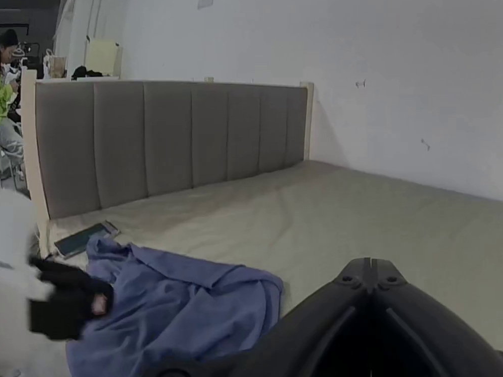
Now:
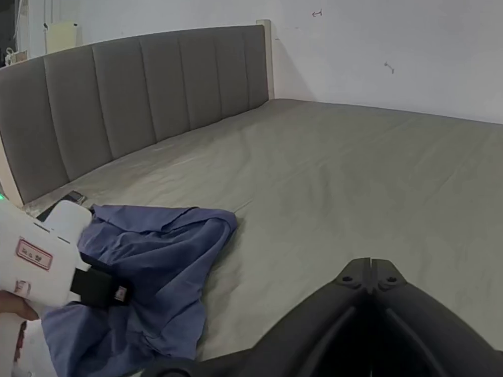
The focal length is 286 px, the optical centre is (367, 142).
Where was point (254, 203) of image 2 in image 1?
[297, 269]
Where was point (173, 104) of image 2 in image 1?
[215, 153]
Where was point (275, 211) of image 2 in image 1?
[319, 281]
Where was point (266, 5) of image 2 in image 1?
[308, 67]
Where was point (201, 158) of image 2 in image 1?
[241, 214]
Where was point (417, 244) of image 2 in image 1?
hidden
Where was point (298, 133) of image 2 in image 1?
[336, 201]
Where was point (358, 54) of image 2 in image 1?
[396, 127]
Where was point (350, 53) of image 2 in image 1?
[388, 126]
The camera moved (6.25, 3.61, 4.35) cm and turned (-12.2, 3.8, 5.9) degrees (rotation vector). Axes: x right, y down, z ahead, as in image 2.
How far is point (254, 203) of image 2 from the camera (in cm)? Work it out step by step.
Same point in image 1: (297, 269)
Lens distortion: too large to triangulate
Depth ≈ 50.2 cm
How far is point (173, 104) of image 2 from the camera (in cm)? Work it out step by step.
Same point in image 1: (215, 153)
Lens distortion: too large to triangulate
Depth ≈ 82.5 cm
